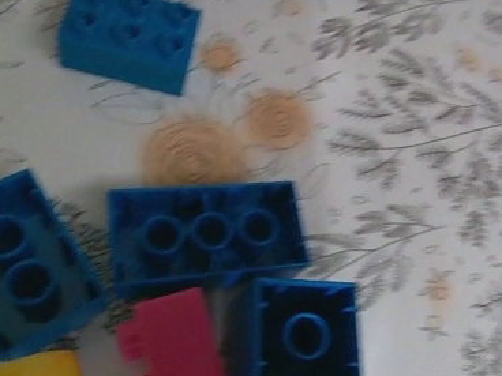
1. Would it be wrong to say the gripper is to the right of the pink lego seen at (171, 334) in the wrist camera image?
no
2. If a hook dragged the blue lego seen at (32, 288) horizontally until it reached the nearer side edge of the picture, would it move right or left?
left
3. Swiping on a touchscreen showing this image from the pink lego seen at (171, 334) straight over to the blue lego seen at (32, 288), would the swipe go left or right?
left
